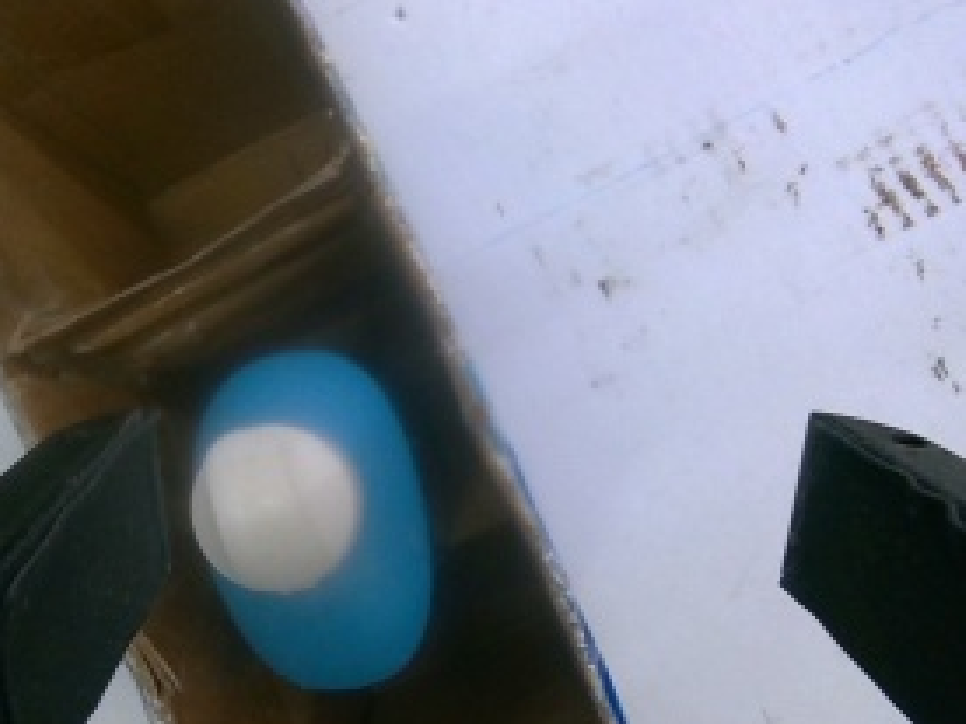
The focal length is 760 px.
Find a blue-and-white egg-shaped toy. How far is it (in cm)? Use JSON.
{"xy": [309, 498], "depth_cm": 14.3}
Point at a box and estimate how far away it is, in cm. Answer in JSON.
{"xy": [159, 215], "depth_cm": 34.5}
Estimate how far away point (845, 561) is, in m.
0.087
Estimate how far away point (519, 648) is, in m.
0.296
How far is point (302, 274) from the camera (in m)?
0.237
